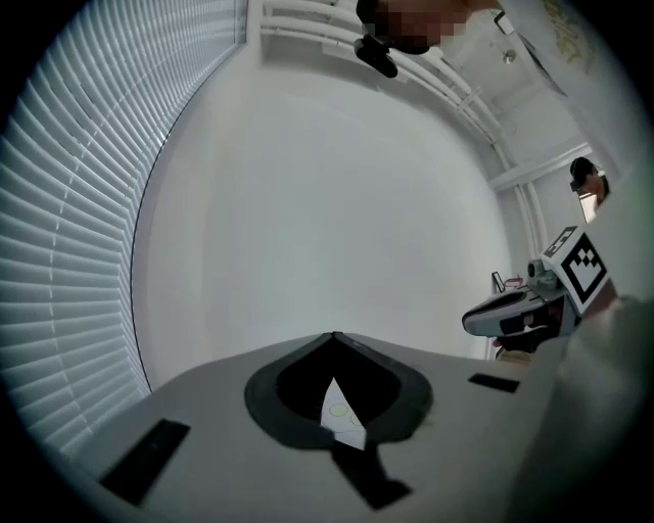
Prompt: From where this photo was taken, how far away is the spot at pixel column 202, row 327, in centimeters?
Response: approx. 41.3 cm

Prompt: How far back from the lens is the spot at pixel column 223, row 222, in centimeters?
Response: approx. 49.3 cm

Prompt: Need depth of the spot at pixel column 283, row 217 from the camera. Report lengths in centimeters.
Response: approx. 55.7 cm

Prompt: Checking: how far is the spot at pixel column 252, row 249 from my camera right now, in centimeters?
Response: approx. 51.4 cm

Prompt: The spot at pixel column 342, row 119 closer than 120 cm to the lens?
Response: yes

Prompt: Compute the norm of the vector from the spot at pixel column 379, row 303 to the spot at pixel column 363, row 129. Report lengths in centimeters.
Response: approx. 97.9 cm

